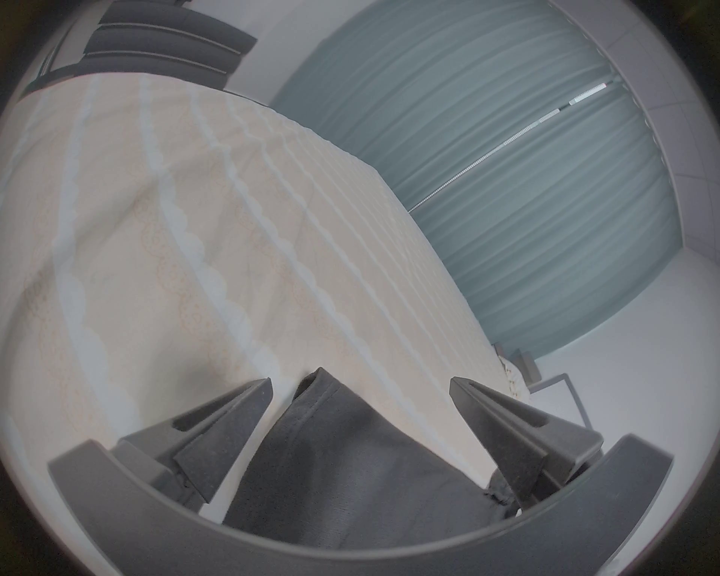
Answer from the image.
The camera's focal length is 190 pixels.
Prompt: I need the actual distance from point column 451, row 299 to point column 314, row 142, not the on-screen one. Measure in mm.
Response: 679 millimeters

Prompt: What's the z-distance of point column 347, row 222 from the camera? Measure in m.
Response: 0.308 meters

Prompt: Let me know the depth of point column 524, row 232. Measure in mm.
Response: 1035 millimeters

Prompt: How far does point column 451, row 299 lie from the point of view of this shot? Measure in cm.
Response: 68.9 centimeters

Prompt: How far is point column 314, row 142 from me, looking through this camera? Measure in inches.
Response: 16.9 inches

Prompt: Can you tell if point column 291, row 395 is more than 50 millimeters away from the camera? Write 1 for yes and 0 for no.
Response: 1

